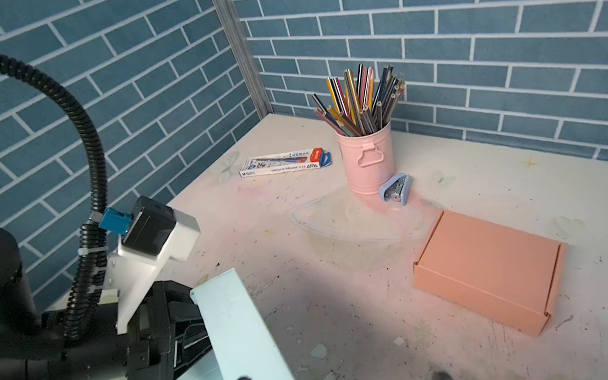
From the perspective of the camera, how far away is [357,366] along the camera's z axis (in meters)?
0.346

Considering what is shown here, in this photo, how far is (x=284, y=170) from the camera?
67.1cm

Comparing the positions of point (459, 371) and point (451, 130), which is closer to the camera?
point (459, 371)

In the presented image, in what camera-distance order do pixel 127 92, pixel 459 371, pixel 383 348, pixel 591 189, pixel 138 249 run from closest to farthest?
pixel 138 249 → pixel 459 371 → pixel 383 348 → pixel 591 189 → pixel 127 92

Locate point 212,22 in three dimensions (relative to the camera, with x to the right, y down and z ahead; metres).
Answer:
(-0.209, -0.367, 0.786)

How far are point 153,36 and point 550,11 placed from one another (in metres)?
0.712

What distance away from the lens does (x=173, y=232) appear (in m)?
0.246

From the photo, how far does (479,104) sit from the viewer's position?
55.1 centimetres

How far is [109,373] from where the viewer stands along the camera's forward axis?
24.2 cm

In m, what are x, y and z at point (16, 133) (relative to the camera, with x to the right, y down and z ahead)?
(-0.459, -0.082, 0.560)

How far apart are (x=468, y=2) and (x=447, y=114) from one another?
0.610 feet

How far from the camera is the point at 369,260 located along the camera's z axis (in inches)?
17.66

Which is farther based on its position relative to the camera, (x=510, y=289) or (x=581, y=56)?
(x=581, y=56)

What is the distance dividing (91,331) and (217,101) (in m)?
0.673

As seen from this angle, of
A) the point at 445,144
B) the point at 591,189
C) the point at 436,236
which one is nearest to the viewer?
the point at 436,236

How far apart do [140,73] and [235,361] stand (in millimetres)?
646

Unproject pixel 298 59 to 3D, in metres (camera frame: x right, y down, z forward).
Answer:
(-0.007, -0.290, 0.767)

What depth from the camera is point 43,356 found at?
21.8 centimetres

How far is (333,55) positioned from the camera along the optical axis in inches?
27.29

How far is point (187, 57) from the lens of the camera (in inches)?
29.64

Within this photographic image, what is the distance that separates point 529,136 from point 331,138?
1.304 ft

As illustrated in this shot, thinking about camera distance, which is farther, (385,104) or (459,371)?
(385,104)

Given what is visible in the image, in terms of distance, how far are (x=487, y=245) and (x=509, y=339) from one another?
0.105 metres
